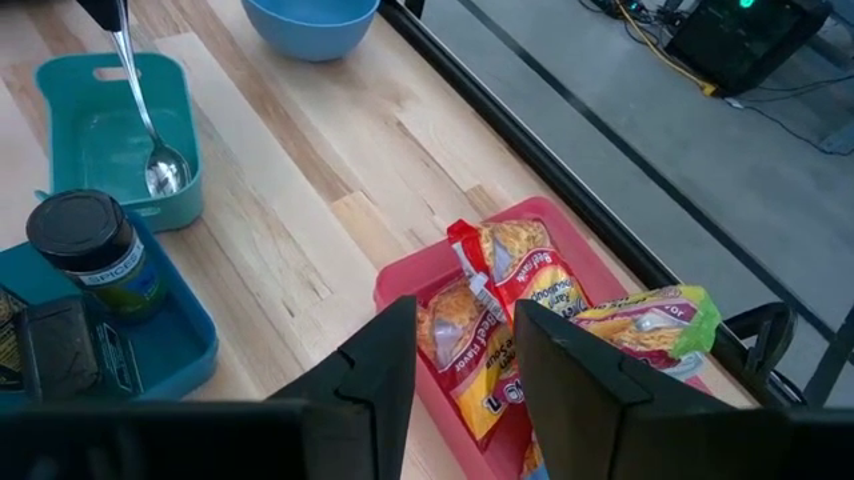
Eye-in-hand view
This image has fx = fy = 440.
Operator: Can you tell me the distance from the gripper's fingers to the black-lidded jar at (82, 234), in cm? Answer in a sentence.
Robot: From the fingertips, the distance to the black-lidded jar at (82, 234) comes to 23.8 centimetres.
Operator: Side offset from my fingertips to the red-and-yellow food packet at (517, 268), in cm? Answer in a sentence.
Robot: In the left-right direction, the red-and-yellow food packet at (517, 268) is displaced from the claw by 5.6 centimetres right.
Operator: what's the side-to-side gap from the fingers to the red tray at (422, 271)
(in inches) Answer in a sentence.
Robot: The side-to-side move that centers the gripper on the red tray at (422, 271) is 0.6 inches left.
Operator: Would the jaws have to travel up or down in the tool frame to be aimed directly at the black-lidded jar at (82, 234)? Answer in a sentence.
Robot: For pointing at the black-lidded jar at (82, 234), the required vertical shift in gripper coordinates is down.
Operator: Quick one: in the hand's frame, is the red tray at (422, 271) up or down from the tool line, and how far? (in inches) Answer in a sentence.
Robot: The up/down offset of the red tray at (422, 271) from the tool axis, in gripper coordinates, is 3.3 inches down.
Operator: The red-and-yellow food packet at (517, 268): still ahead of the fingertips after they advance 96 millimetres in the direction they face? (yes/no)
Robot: yes
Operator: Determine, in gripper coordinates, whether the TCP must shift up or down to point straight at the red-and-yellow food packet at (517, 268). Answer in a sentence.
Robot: To aim directly at the red-and-yellow food packet at (517, 268), the end effector must shift, in its own frame, down.
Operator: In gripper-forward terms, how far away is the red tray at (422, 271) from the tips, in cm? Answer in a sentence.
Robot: To be level with the red tray at (422, 271), the gripper must still advance 21.2 centimetres.
